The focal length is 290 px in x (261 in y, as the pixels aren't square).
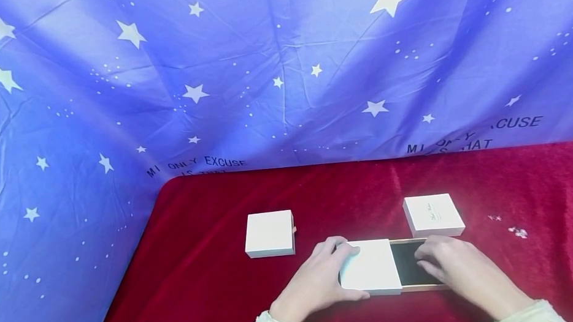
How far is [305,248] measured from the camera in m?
0.556

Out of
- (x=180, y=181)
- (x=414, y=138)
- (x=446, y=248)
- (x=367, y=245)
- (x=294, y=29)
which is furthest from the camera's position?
(x=180, y=181)

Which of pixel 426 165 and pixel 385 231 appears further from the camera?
pixel 426 165

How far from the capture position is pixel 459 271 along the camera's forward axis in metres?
0.377

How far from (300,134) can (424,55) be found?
25.4 cm

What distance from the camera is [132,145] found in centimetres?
62.5

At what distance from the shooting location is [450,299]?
1.489 ft

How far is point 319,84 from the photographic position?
476 millimetres

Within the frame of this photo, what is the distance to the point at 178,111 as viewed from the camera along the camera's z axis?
55.9 cm

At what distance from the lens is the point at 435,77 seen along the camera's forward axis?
0.480 meters

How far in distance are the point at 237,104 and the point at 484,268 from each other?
0.480m

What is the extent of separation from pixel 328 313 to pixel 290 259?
0.401 feet

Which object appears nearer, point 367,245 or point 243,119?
point 367,245

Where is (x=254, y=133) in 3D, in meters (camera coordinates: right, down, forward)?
(-0.067, -0.065, 0.604)

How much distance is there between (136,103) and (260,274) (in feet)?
1.411

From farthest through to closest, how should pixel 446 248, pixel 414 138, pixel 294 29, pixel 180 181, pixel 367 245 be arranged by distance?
1. pixel 180 181
2. pixel 414 138
3. pixel 367 245
4. pixel 294 29
5. pixel 446 248

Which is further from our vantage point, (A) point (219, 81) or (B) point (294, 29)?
(A) point (219, 81)

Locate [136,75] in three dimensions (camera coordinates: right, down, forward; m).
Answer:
(-0.259, -0.163, 0.492)

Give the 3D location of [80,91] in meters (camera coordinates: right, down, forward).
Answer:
(-0.357, -0.135, 0.492)

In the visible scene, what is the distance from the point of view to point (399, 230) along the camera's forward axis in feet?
1.774

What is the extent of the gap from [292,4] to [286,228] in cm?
41.6

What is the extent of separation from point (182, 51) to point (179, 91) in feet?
0.292

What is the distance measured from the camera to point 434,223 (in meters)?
0.508
